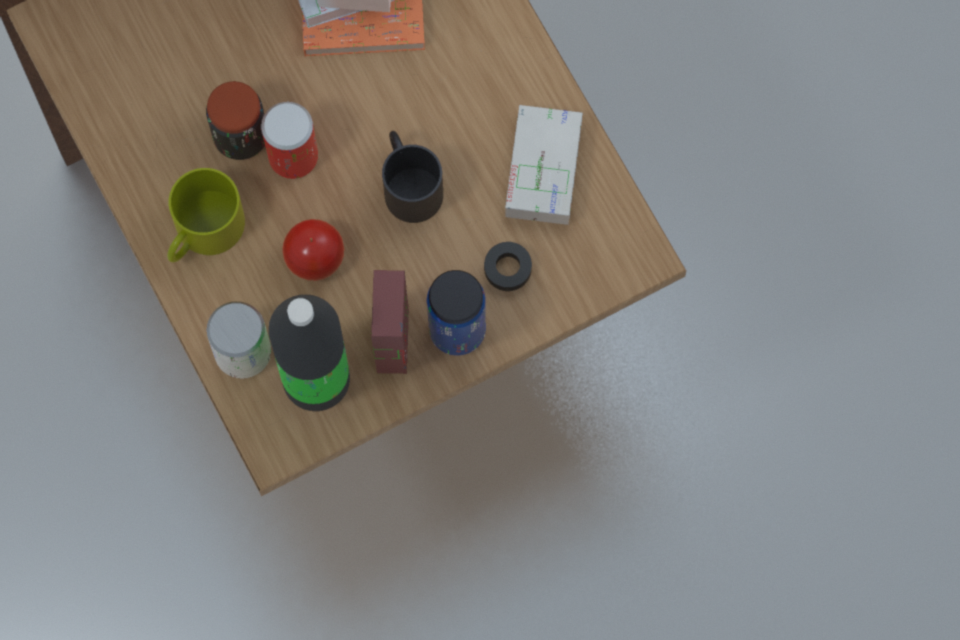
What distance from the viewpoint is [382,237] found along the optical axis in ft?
12.120

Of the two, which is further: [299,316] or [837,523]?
[837,523]

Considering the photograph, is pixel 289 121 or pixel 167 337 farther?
pixel 167 337

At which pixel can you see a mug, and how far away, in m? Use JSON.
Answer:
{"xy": [205, 213], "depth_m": 3.701}

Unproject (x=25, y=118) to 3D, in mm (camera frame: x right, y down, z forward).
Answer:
(-714, -316, 4404)

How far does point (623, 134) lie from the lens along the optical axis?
172.88 inches

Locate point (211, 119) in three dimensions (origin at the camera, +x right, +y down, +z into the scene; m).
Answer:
(-0.347, -0.259, 3.624)

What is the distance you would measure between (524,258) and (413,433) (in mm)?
663

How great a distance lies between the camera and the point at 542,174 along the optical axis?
12.061 ft

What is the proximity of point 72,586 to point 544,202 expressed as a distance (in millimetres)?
1032

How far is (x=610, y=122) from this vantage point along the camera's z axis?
439.7cm

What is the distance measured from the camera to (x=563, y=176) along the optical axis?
367.5 cm

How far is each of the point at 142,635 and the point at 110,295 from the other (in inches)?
20.98

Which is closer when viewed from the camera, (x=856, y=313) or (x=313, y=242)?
(x=313, y=242)

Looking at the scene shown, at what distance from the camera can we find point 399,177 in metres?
3.713

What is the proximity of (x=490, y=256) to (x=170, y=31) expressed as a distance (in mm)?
540

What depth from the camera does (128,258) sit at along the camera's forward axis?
4338 millimetres

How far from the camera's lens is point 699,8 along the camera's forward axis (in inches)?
175.21
